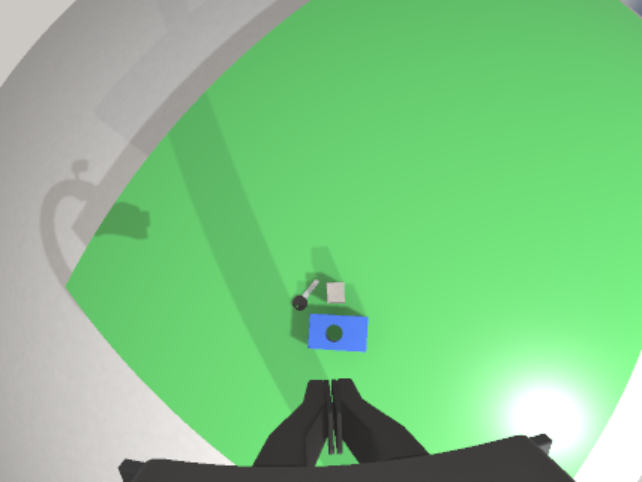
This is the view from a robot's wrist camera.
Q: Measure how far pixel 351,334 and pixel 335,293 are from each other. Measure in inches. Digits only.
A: 2.3
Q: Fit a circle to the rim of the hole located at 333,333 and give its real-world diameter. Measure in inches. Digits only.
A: 0.9
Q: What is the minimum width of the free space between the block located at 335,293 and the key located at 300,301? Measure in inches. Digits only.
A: 0.6
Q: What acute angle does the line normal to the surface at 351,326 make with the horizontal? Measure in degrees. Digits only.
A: 90
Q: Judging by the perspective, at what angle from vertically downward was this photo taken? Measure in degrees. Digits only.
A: 15
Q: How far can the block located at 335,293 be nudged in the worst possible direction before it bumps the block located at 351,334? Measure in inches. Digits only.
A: 0.6
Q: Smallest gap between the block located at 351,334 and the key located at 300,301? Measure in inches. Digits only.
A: 0.5
